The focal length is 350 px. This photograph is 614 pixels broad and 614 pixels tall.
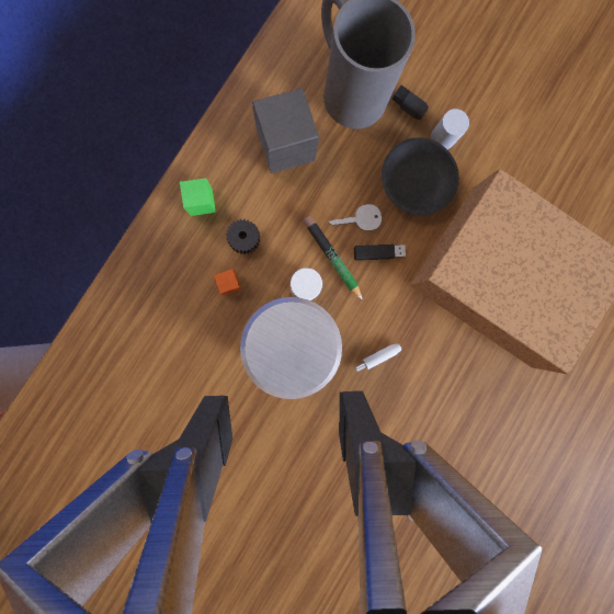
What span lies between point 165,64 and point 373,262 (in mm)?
697

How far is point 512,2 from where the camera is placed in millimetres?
387

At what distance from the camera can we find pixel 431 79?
37.8 cm

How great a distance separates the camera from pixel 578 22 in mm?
391

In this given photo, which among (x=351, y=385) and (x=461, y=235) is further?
(x=351, y=385)

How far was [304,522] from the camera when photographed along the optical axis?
0.351 m

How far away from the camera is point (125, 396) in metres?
0.347

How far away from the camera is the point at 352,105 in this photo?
1.096ft

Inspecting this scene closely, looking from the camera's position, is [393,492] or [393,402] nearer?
[393,492]

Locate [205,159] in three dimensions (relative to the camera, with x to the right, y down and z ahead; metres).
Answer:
(-0.106, -0.154, 0.362)

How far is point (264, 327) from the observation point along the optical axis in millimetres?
248

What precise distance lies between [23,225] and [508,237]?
0.779 metres

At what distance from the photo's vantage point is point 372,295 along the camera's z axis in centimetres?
36.5

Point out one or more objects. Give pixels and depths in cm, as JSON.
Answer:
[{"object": "cylinder", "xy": [306, 284], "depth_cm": 32.9}, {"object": "gear", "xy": [240, 230], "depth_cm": 34.5}, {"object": "cube", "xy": [227, 282], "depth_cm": 33.8}, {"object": "can", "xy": [291, 348], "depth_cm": 24.8}, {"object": "plug", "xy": [379, 356], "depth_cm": 35.1}, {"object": "key", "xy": [363, 218], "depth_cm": 36.4}]

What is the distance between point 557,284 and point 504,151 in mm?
160

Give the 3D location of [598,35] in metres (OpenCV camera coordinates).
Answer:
(0.328, -0.306, 0.391)

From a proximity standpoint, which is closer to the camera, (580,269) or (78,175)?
(580,269)

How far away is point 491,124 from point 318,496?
437 mm
